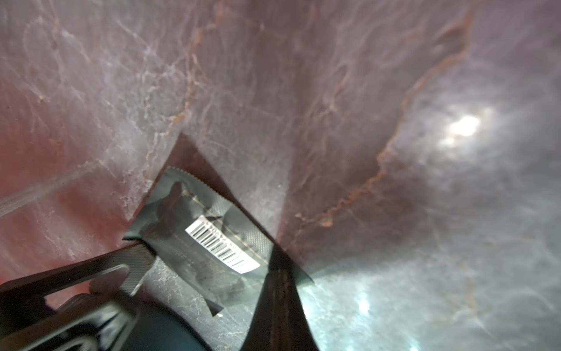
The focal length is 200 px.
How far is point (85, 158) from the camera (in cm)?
10.7
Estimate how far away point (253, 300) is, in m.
0.117
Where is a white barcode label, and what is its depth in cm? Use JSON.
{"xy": [203, 230], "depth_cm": 9.7}
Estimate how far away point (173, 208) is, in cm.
9.8
